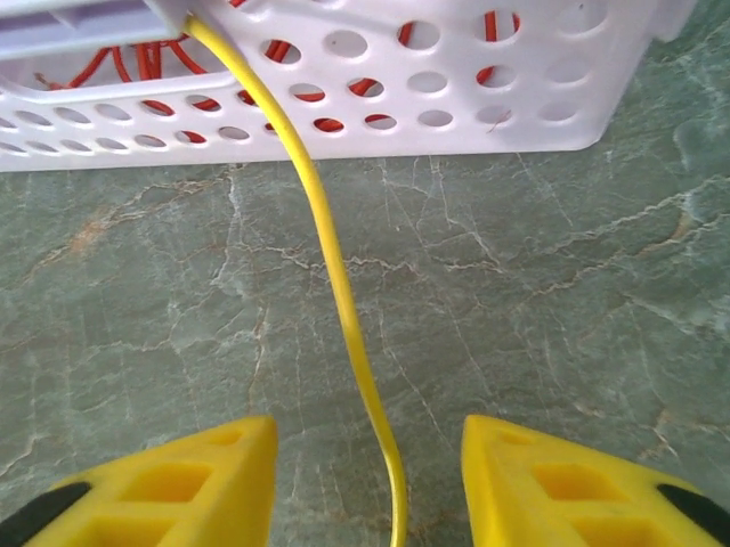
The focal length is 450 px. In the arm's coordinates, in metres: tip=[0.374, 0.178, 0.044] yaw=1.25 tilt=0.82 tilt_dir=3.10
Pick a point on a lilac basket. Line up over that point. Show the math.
Lilac basket: at (479, 107)
Going straight down, the gripper lands at: (397, 434)
Error right in the image ≈ 0.028 m
Error up in the image ≈ 0.075 m
Image right, in the arm's axes = (cos(yaw), sin(yaw)) = (cos(1.25), sin(1.25)) = (0.315, 0.949)
Image up, in the arm's axes = (-sin(yaw), cos(yaw)) = (-0.949, 0.315)
Move = error right × image right + error up × image up = 0.028 × (0.315, 0.949) + 0.075 × (-0.949, 0.315) = (-0.062, 0.050) m
New position = tip + move = (0.374, 0.178) + (-0.062, 0.050) = (0.312, 0.228) m
Length of the move = √((-0.062)² + 0.050²) = 0.080 m
Lined up before the move (within 0.02 m)? 0.080 ≥ 0.02, so no
